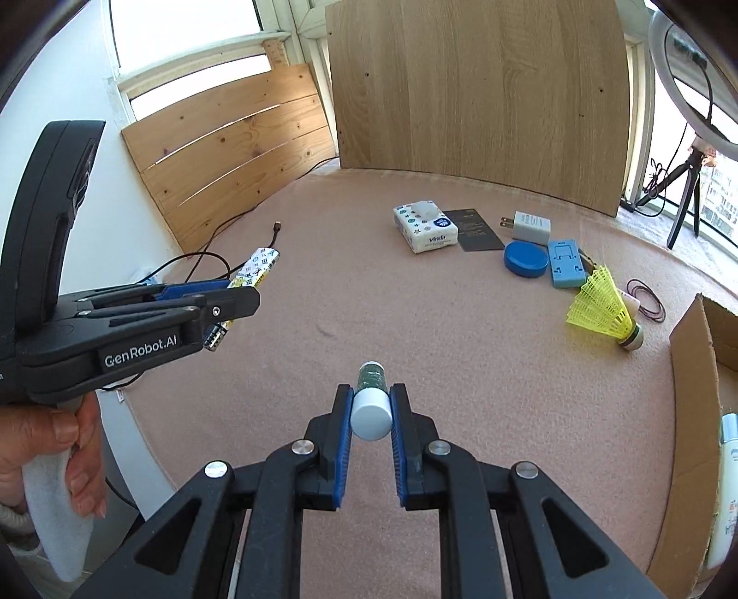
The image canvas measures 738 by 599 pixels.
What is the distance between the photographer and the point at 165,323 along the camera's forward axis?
85 mm

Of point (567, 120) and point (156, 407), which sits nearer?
point (156, 407)

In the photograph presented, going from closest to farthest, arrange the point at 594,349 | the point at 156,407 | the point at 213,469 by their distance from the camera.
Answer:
the point at 213,469 → the point at 594,349 → the point at 156,407

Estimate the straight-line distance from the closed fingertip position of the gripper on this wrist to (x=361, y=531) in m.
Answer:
0.099

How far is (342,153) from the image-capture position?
1.766 feet

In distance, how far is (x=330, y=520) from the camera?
151 millimetres

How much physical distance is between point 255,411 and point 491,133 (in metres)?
0.501

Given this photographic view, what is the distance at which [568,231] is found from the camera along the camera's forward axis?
299 millimetres

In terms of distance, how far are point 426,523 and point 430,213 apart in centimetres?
29.4

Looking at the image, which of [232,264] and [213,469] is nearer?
[213,469]

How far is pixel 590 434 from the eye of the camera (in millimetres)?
148

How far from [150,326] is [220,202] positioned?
18.39 inches

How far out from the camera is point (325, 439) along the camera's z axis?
8.3 centimetres

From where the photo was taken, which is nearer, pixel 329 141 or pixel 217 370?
pixel 217 370

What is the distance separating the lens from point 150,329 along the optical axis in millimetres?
79

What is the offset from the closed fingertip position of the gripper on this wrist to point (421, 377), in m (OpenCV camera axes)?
(0.038, 0.008, 0.082)

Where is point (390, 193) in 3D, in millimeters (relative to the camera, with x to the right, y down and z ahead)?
(33, -202, 427)

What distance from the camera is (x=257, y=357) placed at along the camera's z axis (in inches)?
9.96

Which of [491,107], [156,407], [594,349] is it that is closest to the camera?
[594,349]

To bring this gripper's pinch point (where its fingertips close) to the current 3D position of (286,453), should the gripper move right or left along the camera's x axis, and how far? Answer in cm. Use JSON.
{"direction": "left", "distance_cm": 2.6}

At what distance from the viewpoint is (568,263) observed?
24.5 cm

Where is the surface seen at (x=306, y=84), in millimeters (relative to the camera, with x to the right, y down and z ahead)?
(-147, -548, 483)

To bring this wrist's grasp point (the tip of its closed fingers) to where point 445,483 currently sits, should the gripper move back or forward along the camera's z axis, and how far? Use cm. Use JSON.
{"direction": "back", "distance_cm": 6.1}

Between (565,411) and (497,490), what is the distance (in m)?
0.150

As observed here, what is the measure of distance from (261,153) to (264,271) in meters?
0.446

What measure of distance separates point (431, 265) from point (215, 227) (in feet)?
1.309

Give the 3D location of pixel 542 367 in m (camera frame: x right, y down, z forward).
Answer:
(0.137, 0.038, 0.194)
